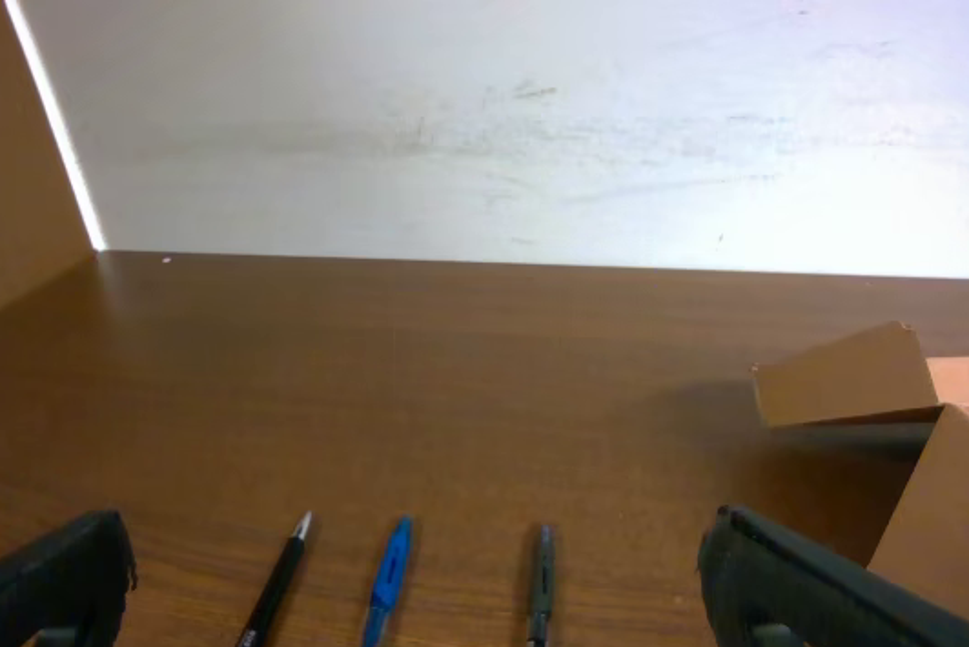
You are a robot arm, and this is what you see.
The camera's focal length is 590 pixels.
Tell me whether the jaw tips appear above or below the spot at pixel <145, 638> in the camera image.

Above

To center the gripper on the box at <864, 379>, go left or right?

Right

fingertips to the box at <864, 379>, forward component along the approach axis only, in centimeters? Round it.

17 cm

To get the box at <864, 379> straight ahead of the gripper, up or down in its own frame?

Down

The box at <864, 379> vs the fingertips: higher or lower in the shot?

Higher

